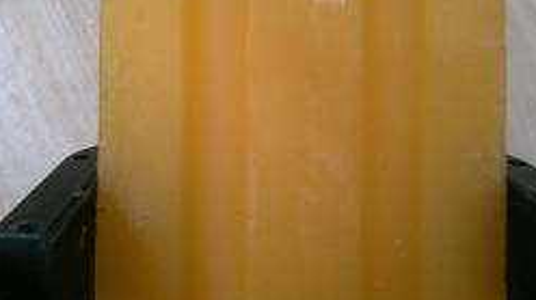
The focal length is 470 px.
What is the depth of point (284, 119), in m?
0.073
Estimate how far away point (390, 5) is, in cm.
7.5
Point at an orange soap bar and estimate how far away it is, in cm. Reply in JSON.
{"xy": [299, 270], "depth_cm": 7.3}
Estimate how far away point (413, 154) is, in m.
0.074
